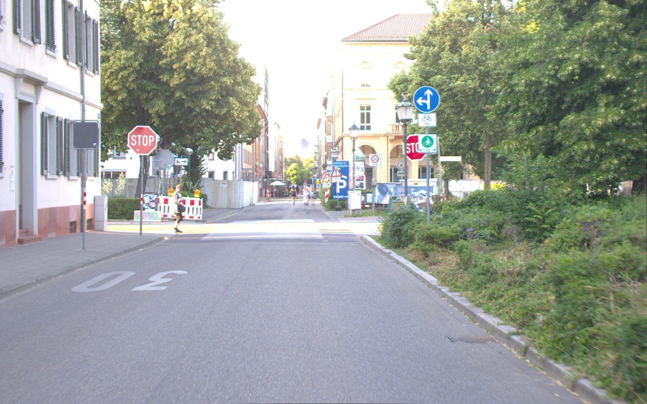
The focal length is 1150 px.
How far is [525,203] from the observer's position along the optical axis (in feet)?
72.6

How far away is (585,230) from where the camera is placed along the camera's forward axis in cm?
1944

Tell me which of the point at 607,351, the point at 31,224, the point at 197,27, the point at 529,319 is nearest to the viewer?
the point at 607,351

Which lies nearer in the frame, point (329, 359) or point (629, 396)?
point (629, 396)

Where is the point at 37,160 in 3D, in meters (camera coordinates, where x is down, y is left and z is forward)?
(-0.95, 7.20, 29.33)

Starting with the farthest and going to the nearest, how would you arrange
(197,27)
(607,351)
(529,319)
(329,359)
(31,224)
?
1. (197,27)
2. (31,224)
3. (529,319)
4. (329,359)
5. (607,351)

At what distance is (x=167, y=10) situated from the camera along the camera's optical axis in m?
53.3

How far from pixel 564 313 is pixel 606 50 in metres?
15.9

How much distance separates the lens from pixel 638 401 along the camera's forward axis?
770cm

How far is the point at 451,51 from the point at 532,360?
5869cm

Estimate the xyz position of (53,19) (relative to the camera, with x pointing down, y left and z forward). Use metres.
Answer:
(-4.68, 7.07, 30.41)

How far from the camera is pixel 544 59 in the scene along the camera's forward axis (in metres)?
25.4

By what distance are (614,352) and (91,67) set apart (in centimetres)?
2860

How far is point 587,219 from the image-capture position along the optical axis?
1979 cm

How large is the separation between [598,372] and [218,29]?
45.0m

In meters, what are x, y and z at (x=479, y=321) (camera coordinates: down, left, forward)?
(1.46, -1.87, 13.67)

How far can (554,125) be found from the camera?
26870 millimetres

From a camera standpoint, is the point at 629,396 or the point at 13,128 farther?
the point at 13,128

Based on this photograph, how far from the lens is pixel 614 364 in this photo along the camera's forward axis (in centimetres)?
874

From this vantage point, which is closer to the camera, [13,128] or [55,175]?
[13,128]

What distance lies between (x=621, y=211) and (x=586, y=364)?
13.4m

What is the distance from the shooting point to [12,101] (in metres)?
26.3

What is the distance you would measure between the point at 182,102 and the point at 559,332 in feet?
145
